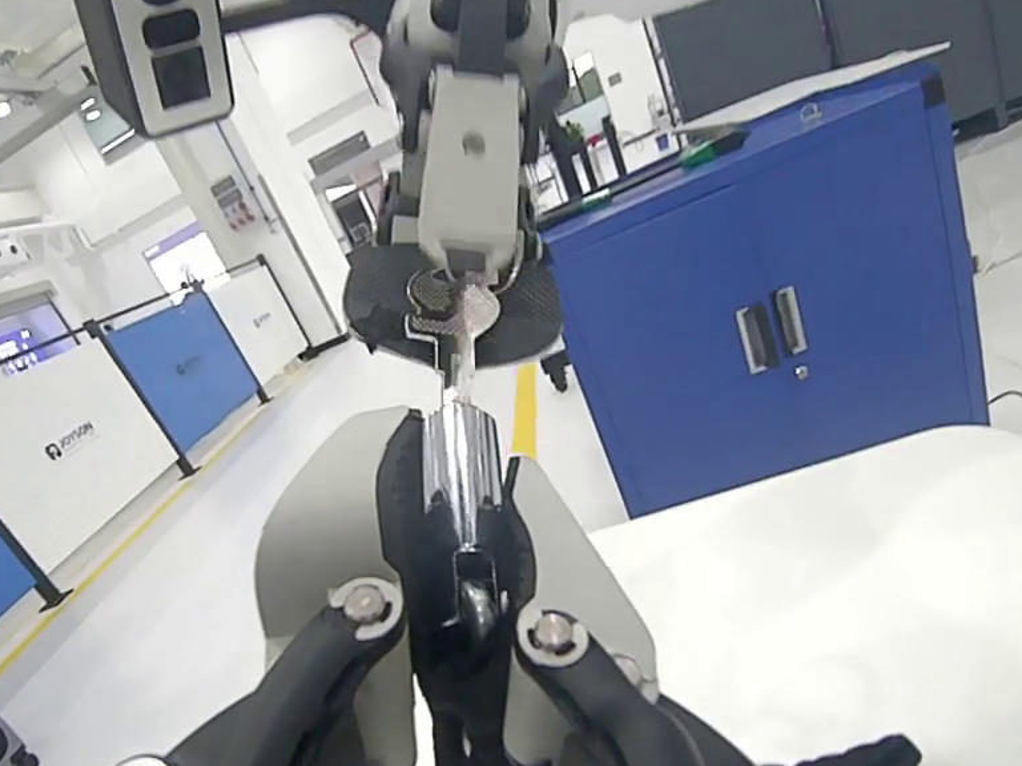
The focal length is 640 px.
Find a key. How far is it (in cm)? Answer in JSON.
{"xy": [455, 305], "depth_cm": 15.3}
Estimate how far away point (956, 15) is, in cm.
332.7
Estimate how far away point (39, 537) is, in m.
3.196
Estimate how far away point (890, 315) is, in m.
0.999
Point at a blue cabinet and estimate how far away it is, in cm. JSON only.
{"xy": [777, 265], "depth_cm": 97.4}
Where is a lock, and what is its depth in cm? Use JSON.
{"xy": [466, 466], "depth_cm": 13.1}
